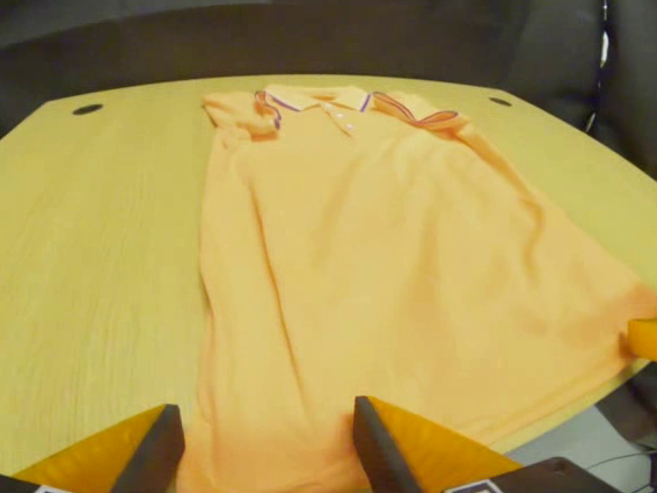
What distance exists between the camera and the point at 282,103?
53.1 cm

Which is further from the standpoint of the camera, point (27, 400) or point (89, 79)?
point (89, 79)

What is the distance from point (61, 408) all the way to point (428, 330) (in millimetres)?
211

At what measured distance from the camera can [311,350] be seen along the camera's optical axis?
0.19 metres

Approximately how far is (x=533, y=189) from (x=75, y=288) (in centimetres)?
44.9

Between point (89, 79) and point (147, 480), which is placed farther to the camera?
point (89, 79)

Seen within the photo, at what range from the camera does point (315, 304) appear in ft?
0.72

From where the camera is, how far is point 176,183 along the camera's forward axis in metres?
0.32

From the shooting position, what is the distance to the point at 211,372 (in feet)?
0.56

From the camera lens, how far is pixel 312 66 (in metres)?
0.74

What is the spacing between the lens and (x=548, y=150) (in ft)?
1.70

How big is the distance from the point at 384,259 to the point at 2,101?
0.93 meters

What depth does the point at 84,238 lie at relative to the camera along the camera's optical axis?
0.800 feet

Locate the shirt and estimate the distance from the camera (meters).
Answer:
(371, 284), 0.238 meters

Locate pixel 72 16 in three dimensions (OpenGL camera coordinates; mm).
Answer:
(-502, 560, -490)

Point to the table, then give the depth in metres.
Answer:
(46, 284), 0.200 metres

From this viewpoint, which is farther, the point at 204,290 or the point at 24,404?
the point at 204,290

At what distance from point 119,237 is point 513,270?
11.96 inches

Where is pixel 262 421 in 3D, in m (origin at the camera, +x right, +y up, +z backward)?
(-0.028, -0.092, -0.152)
